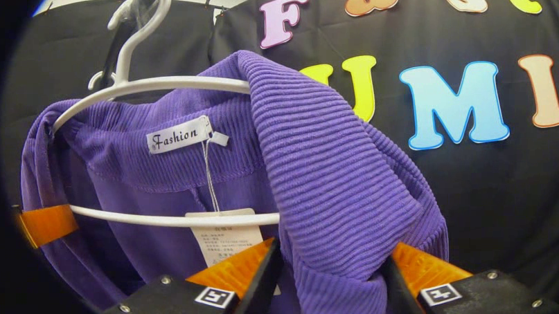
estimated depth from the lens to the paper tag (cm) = 15.3
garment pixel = [326, 160]
